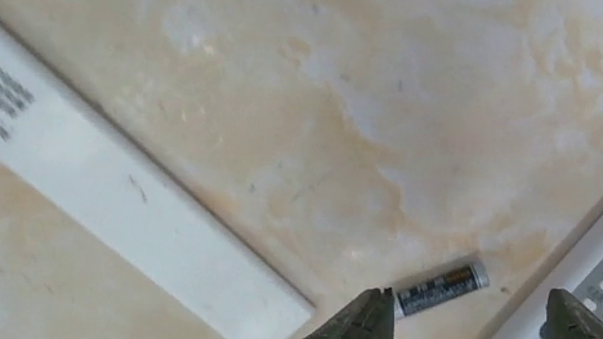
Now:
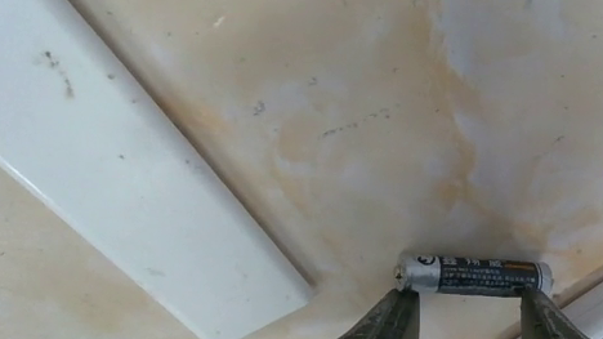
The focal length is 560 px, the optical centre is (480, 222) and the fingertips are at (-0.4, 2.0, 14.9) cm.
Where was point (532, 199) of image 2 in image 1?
[454, 215]
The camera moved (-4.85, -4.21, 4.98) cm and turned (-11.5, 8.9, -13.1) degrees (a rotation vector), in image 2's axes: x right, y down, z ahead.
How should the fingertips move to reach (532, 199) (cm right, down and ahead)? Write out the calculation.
Match in image 1: (454, 215)
Lens distortion: small
With the camera's turn undone = (454, 215) rotated by (11.5, -8.9, 13.1) degrees = (380, 84)
Parallax in x = 380 - 532 = -152 px
Pixels from centre = 380 - 480 = -100 px
Depth = (focal length · move right - pixels from centre · move ahead) / parallax = (560 · (-4.85) - (-100) · 4.98) / (-152) = (-2716 - (-498)) / (-152) = -2218 / (-152) = 14.6 cm
Right of the camera = (x - centre x) · depth / focal length = (532 - 480) · 14.6 / 560 = 1.4 cm
Down from the camera = (y - centre y) · depth / focal length = (199 - 222) · 14.6 / 560 = -0.6 cm
Offset = (right, down, depth) - fingertips = (1.4, -0.6, 14.6) - (-0.4, 2.0, 14.9) = (1.8, -2.6, -0.3) cm
Between the fingers? no
